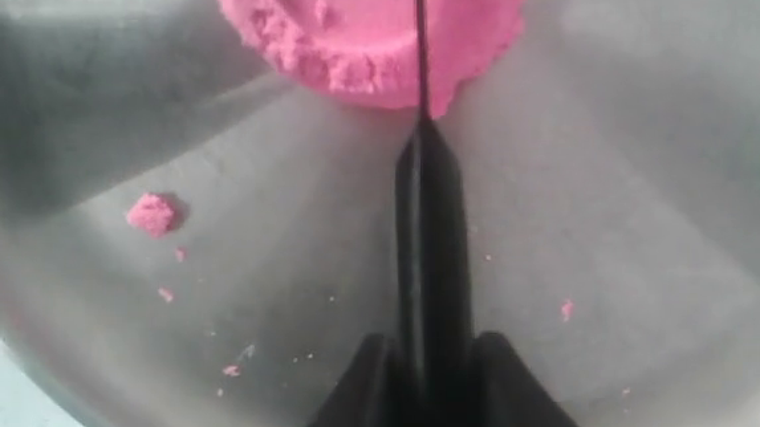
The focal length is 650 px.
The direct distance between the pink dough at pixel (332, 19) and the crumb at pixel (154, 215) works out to 6.4 cm.
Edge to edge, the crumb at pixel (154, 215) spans 1.0 cm.
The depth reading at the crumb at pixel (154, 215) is 15.7 cm.
